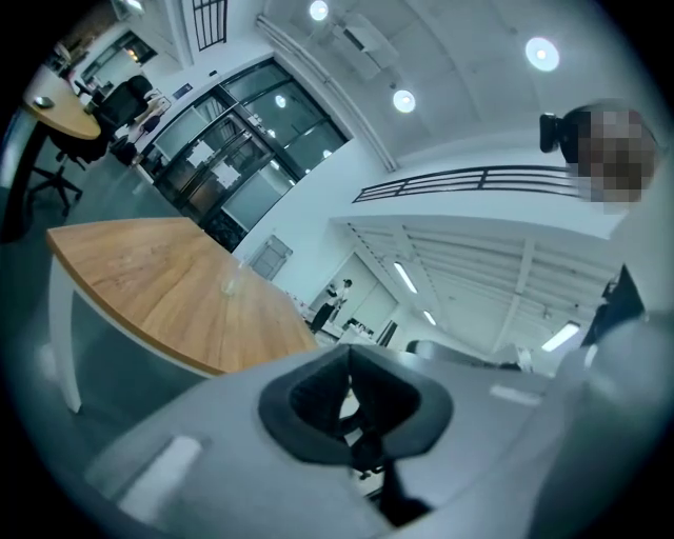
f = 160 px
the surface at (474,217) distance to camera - 4 feet
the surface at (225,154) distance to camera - 7 feet
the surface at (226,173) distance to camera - 8 feet
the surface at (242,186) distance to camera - 9 feet
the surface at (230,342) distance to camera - 1 foot
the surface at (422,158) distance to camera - 9 feet
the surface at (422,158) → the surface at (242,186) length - 12 feet
